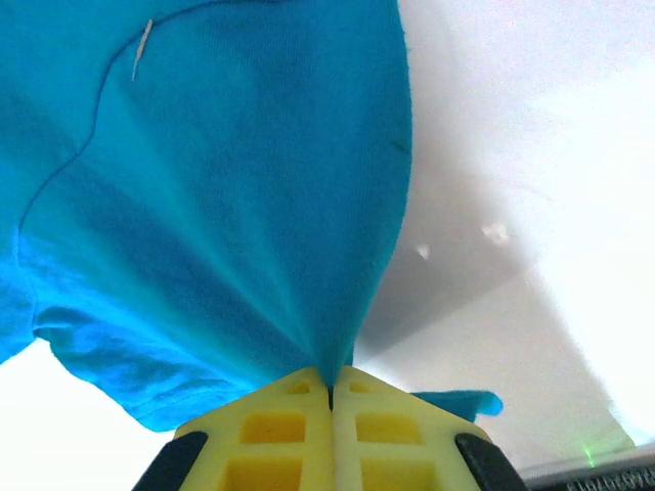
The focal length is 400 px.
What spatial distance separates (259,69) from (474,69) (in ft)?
0.23

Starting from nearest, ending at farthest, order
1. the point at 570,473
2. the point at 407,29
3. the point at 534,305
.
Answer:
1. the point at 407,29
2. the point at 534,305
3. the point at 570,473

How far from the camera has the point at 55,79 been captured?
0.14 m

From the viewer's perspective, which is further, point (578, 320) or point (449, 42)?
point (578, 320)

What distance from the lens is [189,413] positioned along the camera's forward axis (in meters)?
0.19

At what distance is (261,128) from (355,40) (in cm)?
4.2

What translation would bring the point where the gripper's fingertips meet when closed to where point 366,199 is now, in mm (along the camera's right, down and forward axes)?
(13, -50, 46)

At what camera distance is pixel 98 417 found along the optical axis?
0.20 meters

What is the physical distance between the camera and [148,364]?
179 millimetres

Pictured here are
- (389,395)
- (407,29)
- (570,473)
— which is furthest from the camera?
(570,473)

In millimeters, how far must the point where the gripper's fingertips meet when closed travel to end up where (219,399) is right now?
108

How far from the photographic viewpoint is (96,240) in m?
0.16

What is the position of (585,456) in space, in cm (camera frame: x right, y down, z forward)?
(12.3, 10.0, 18.8)

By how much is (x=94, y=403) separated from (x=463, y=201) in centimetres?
19.2

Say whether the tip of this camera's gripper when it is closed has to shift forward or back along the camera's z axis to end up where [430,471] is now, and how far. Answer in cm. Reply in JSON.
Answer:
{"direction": "back", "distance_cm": 3.5}

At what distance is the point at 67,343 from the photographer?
0.580 ft

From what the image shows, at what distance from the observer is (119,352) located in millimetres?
178

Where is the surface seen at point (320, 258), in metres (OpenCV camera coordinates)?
(-0.002, 0.005, 0.144)

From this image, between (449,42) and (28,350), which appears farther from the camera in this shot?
(28,350)

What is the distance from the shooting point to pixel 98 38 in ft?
0.44

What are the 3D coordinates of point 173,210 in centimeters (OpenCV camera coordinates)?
(-5.8, -1.3, 15.2)

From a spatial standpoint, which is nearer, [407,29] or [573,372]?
[407,29]

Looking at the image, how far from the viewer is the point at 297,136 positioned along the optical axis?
139 millimetres

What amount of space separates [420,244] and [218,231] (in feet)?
0.25

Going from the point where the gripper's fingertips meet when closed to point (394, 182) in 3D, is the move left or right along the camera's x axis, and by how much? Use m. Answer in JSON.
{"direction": "right", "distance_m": 0.023}

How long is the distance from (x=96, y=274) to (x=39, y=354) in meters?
0.06

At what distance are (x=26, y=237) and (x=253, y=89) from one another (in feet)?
0.37
